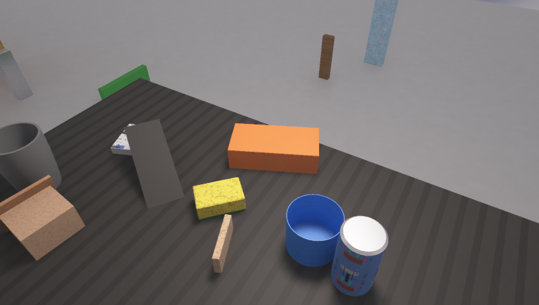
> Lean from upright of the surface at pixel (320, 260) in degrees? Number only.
1
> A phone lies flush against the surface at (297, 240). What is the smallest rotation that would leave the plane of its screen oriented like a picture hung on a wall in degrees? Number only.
0
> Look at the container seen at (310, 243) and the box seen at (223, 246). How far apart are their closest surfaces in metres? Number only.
0.096
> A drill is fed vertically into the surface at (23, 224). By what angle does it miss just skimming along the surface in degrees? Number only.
90
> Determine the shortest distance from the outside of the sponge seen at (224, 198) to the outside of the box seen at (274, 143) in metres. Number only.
0.060
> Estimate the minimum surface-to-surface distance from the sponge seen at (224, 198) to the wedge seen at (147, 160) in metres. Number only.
0.024
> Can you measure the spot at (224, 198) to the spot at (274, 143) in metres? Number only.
0.169
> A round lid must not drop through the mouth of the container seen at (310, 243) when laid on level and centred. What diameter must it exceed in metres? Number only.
0.091
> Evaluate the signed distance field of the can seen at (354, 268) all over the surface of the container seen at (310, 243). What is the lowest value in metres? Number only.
0.007
